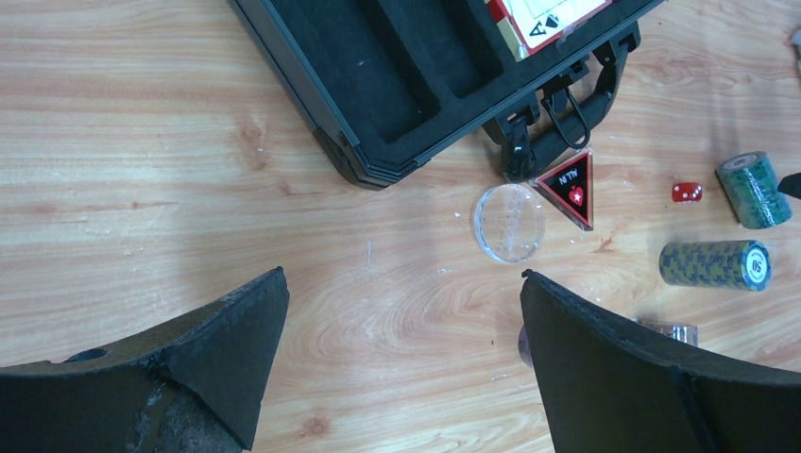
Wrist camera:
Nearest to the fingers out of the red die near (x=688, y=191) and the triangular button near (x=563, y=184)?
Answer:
the triangular button
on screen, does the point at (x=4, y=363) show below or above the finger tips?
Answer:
below
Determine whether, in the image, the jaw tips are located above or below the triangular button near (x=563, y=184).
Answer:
below
